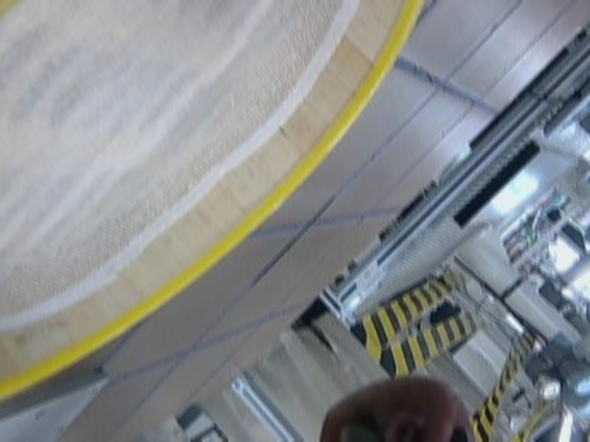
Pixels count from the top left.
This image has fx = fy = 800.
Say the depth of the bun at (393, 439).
152 mm
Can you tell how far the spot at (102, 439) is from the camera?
1112 mm
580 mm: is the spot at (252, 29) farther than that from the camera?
no
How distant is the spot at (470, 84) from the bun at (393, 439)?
912 mm
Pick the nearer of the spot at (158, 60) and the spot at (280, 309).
the spot at (158, 60)
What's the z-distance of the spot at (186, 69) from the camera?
273 mm
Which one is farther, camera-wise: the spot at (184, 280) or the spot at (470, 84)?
the spot at (470, 84)
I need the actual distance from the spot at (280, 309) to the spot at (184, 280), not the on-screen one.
986 mm
